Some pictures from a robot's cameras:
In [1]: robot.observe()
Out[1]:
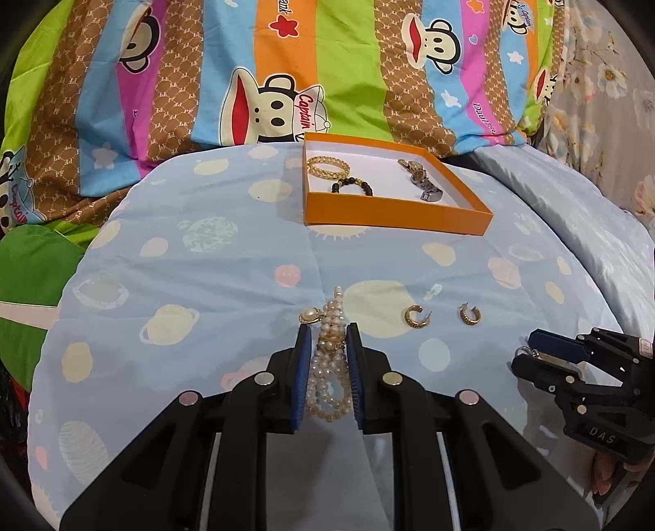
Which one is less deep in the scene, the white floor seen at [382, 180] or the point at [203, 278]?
point at [203, 278]

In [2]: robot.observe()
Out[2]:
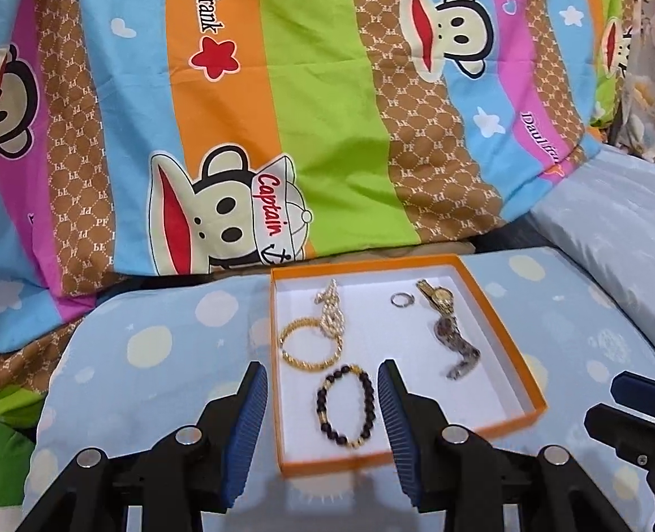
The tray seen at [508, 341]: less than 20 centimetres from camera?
No.

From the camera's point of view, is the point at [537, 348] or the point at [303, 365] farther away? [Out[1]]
point at [537, 348]

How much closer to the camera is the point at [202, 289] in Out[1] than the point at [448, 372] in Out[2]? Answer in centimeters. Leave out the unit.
11.4

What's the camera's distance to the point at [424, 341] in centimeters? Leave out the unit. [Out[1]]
15.5

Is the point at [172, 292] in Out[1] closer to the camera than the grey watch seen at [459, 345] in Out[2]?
Yes.

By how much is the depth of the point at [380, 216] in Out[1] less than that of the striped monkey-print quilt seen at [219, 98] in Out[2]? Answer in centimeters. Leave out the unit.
17.0

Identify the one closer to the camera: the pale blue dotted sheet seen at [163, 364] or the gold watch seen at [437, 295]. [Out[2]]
pale blue dotted sheet

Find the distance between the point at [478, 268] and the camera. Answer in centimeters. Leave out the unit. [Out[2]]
40.2

